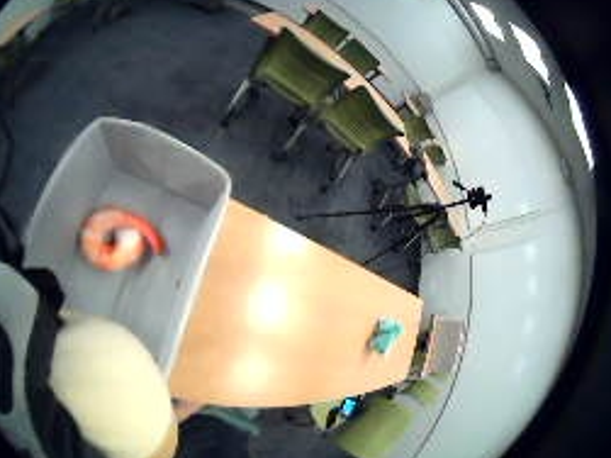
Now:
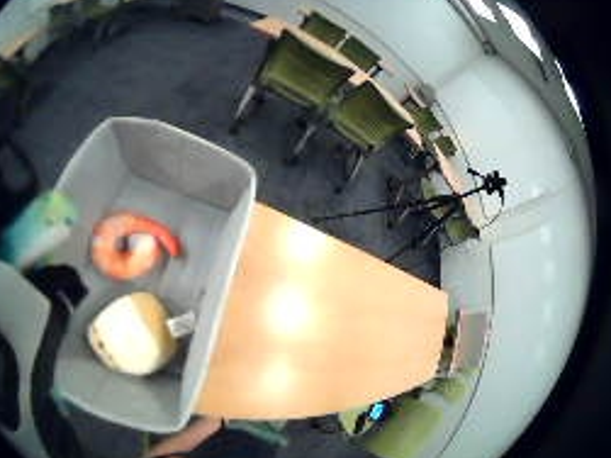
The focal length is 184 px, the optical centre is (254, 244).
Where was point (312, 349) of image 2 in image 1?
[282, 343]
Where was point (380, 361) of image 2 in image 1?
[349, 359]
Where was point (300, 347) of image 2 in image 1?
[270, 340]
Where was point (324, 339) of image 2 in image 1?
[294, 334]
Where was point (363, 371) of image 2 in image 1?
[331, 367]
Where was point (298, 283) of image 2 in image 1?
[270, 281]
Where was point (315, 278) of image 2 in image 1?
[287, 277]
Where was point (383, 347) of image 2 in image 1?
[352, 345]
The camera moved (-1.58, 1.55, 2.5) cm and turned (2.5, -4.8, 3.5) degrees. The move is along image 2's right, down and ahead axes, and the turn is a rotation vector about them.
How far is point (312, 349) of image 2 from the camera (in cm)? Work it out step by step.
Match in image 1: (282, 343)
Lens distortion: too large to triangulate
Depth ≈ 36.6 cm
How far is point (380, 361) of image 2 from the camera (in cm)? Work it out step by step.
Match in image 1: (349, 359)
Lens distortion: too large to triangulate
Depth ≈ 43.6 cm
